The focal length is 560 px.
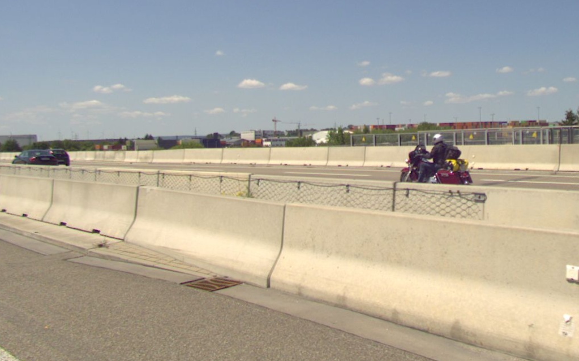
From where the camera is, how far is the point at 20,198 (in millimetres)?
12955

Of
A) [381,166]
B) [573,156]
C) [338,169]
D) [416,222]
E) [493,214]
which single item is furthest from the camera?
[338,169]

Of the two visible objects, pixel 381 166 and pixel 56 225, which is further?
pixel 381 166

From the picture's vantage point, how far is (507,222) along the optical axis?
21.2ft

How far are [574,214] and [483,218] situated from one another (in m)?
1.10

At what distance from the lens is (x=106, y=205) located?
31.5 ft

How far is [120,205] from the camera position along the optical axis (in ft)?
30.2

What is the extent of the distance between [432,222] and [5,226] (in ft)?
27.8

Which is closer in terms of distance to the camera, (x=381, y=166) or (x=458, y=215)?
(x=458, y=215)

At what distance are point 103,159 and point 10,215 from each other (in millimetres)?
55082

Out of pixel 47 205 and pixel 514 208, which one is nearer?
pixel 514 208

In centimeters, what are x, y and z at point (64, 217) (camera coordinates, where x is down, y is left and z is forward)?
(61, 390, 1074)

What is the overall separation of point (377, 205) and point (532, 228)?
2401mm

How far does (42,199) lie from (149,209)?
175 inches

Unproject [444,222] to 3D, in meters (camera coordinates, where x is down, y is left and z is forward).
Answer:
(0.54, -2.03, 7.20)

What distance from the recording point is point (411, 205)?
7596 mm

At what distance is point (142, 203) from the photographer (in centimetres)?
864

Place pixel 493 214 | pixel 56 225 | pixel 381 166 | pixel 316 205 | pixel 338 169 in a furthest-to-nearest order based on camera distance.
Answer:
pixel 338 169
pixel 381 166
pixel 56 225
pixel 316 205
pixel 493 214

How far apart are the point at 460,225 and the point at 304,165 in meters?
30.3

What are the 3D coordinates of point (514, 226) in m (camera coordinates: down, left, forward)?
(0.54, -2.65, 6.40)

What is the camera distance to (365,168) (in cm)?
3281

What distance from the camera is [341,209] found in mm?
8674

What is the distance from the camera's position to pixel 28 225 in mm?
11625
